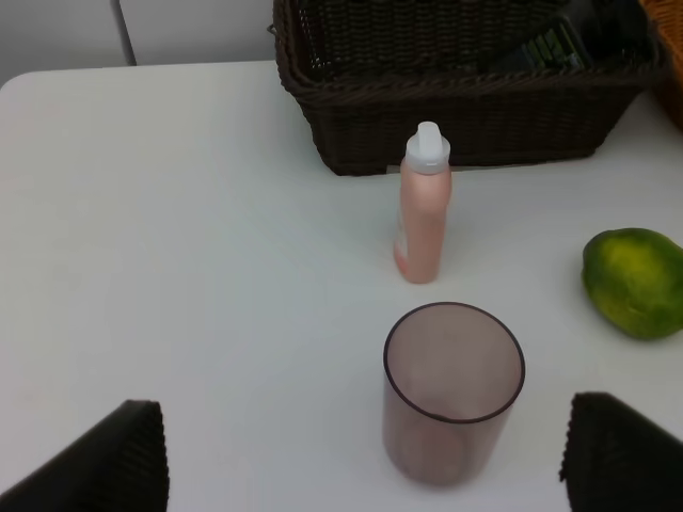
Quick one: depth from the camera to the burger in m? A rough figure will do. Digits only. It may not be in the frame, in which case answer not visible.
not visible
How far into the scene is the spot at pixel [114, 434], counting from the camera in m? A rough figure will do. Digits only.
0.10
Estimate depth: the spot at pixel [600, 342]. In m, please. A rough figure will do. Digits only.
0.44
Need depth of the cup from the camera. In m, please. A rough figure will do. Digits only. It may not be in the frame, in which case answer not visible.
0.39
